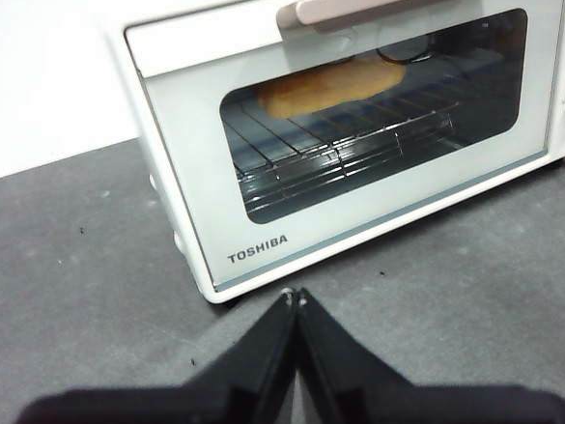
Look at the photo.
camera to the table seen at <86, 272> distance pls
15.5 in.

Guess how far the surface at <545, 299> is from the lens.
10.6 in.

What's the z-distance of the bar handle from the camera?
8.4 in.

